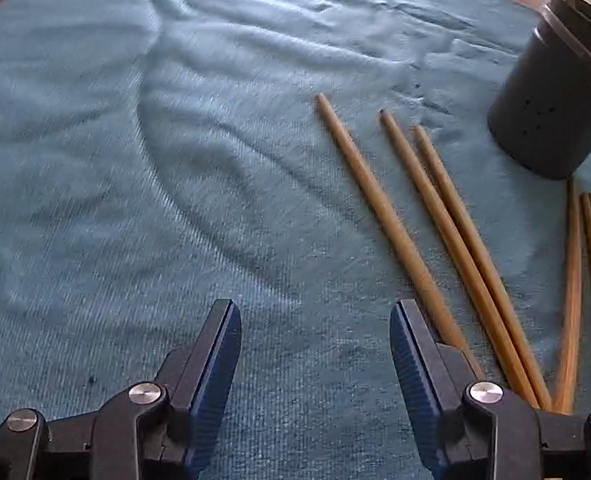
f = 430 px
**Question:** What depth does the camera see the blue cloth at column 110, row 153 at (inches)? Answer in JSON.
**Answer:** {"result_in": 6.6}

**Question:** What is the depth value of pixel column 383, row 310 (inches)? Answer in JSON.
**Answer:** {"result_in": 6.2}

**Question:** camera to pixel column 476, row 35 distance pls
In inches, please. Answer in JSON.
**Answer:** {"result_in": 13.7}

**Question:** Which is the closer of the two, the dark grey holder cup at column 563, row 91 or pixel column 225, row 432? Answer in JSON.
**Answer:** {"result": "pixel column 225, row 432"}

**Question:** I want to know how far pixel column 88, row 37 is from the camera. In inches, please. Answer in JSON.
**Answer:** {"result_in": 8.4}

**Question:** What's the range from the camera to pixel column 380, row 385 (inches)? Answer in JSON.
**Answer:** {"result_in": 5.5}

**Question:** Check whether pixel column 95, row 258 lies at a greater depth than pixel column 206, row 167. Answer in JSON.
**Answer:** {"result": false}

